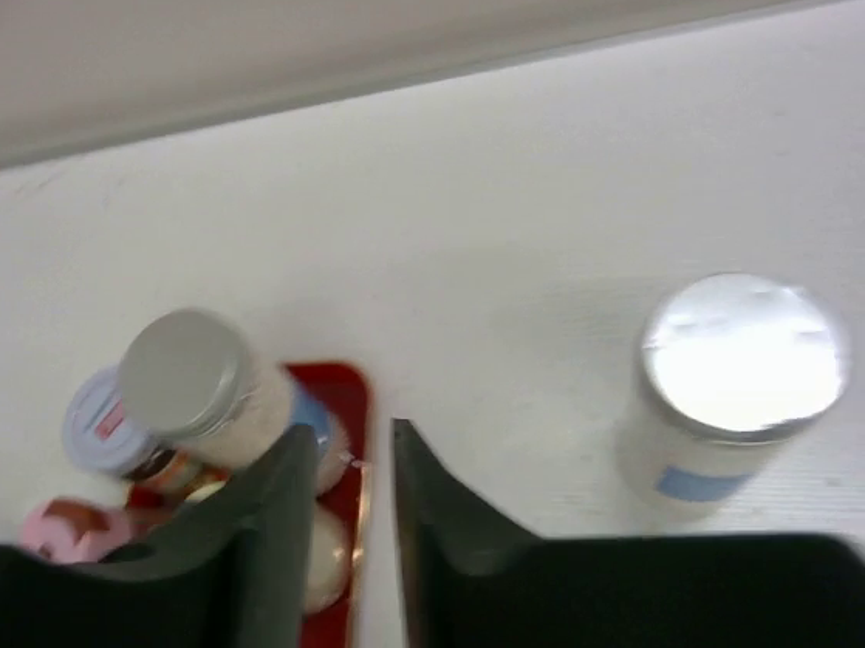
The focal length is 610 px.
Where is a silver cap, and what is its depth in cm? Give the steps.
Position in the image: (186, 367)
Edges: (150, 429), (219, 319)
Size in the image = sqrt((219 - 150)**2 + (429 - 319)**2) = 130 px
Real size ~ 5.4 cm
Distance from the camera = focal length * real size / size in the image = 610 * 5.4 / 130 = 25.3 cm
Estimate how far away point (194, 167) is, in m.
0.54
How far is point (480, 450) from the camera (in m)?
0.36
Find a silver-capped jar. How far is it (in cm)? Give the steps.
Position in the image: (743, 354)
Edges: (654, 312), (777, 450)
Size in the image = sqrt((777 - 654)**2 + (450 - 312)**2) = 185 px
Real size ~ 5.7 cm
Distance from the camera = focal length * real size / size in the image = 610 * 5.7 / 185 = 18.8 cm
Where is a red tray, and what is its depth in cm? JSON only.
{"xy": [336, 382], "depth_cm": 39.9}
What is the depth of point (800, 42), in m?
0.40
